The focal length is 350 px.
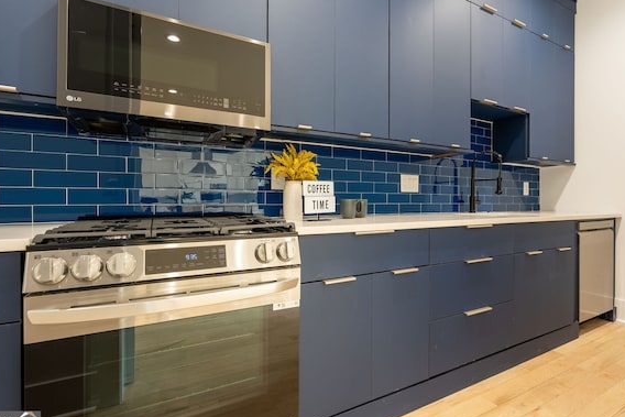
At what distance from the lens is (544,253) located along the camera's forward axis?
2.35 m

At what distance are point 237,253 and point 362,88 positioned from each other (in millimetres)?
1199

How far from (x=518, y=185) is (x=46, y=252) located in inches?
139

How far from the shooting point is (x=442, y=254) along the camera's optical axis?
1837 millimetres

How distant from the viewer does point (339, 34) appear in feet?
6.00

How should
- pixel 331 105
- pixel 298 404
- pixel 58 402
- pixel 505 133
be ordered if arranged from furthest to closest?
pixel 505 133 > pixel 331 105 > pixel 298 404 > pixel 58 402

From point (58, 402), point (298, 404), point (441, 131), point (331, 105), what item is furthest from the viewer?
point (441, 131)

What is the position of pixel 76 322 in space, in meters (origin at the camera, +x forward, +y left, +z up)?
(1.01, 0.66, -0.32)

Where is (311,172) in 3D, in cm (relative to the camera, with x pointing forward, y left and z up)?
(187, 0, 19)

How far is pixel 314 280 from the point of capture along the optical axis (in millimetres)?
1450

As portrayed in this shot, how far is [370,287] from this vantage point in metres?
1.61

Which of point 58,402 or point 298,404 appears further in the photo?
point 298,404

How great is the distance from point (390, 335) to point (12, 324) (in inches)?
54.8

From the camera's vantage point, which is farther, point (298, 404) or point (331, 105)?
point (331, 105)

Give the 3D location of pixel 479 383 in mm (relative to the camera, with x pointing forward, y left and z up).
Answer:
(2029, -960, -1005)

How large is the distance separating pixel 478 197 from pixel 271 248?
2.25 meters

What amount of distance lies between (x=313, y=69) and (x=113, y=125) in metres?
0.95

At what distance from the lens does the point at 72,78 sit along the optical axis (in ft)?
4.11

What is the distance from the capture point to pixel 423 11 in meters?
2.12

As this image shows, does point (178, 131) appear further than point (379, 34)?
No

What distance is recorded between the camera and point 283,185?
6.58 ft

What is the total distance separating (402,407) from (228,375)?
972 millimetres

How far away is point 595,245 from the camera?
2.73 metres
